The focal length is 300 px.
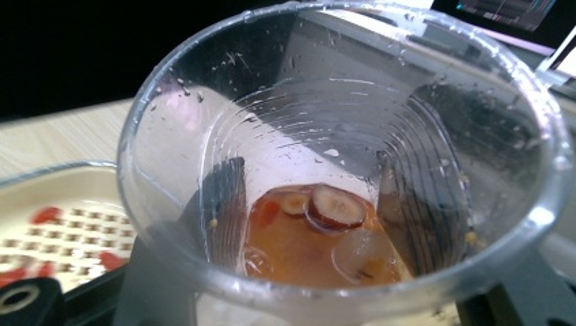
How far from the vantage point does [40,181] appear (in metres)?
0.20

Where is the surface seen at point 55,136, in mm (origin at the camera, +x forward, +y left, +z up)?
(419, 333, 37)

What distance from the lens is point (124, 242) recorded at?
0.20 meters

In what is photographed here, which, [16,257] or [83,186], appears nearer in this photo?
[16,257]

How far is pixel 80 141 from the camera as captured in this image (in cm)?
42.4

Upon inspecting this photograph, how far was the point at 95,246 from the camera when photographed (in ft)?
0.63

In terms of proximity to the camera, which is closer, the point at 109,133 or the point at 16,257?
the point at 16,257

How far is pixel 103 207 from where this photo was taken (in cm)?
21.8

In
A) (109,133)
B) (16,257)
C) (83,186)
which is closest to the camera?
(16,257)

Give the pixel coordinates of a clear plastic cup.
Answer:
[340, 169]

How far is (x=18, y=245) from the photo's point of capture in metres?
0.18

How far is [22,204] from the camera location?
192 millimetres

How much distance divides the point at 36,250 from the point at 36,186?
0.04 m

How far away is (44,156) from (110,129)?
0.10m

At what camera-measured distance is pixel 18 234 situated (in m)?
0.18

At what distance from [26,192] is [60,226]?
3.0cm

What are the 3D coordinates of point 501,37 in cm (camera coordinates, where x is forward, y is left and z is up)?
(158.3, -115.9, 67.8)

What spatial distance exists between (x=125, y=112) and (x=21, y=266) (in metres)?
0.40
